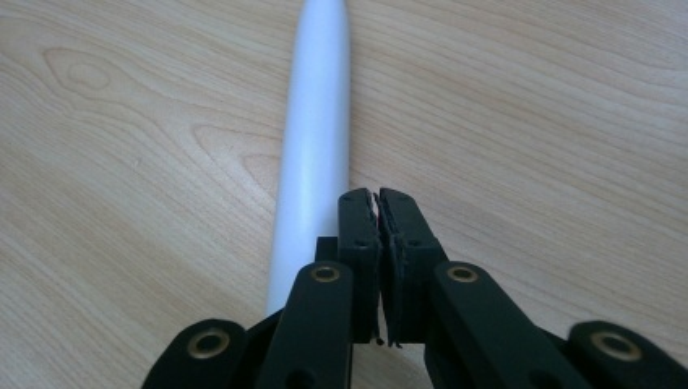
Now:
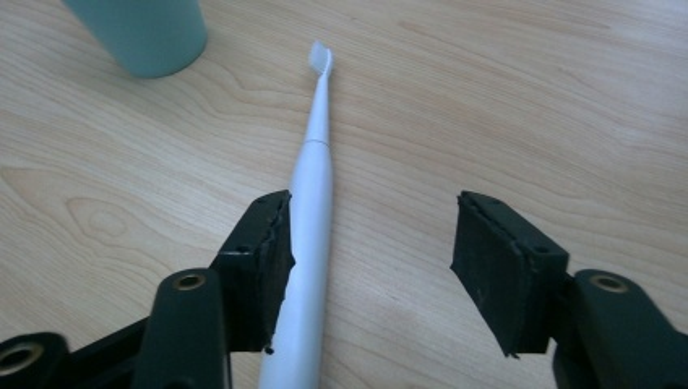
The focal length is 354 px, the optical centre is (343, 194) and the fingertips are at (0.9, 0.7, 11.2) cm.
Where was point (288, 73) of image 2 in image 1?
out of view
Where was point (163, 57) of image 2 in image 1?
out of view
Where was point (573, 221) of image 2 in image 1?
[662, 94]
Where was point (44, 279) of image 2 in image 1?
[13, 130]
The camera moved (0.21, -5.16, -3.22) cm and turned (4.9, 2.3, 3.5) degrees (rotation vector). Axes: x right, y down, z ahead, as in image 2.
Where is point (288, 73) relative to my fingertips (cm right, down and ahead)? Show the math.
In image 1: out of view, so can't triangulate
Estimated depth ≈ 24.8 cm
Right of the camera = (x − centre x) × depth / focal length = (288 − 343) × 24.8 / 354 = -3.9 cm
Down from the camera = (y − centre y) × depth / focal length = (73 − 194) × 24.8 / 354 = -8.5 cm
From the fingertips = (right, down, depth) − fingertips = (-3.9, -8.5, 24.8) − (0.9, 0.7, 11.2) = (-4.8, -9.2, 13.6) cm
Between the fingers? no
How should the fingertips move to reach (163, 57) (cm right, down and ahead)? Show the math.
In image 1: out of view, so can't triangulate
Estimated depth ≈ 24.0 cm
Right of the camera = (x − centre x) × depth / focal length = (163 − 343) × 24.0 / 354 = -12.2 cm
Down from the camera = (y − centre y) × depth / focal length = (57 − 194) × 24.0 / 354 = -9.3 cm
From the fingertips = (right, down, depth) − fingertips = (-12.2, -9.3, 24.0) − (0.9, 0.7, 11.2) = (-13.1, -10.0, 12.8) cm
Between the fingers? no
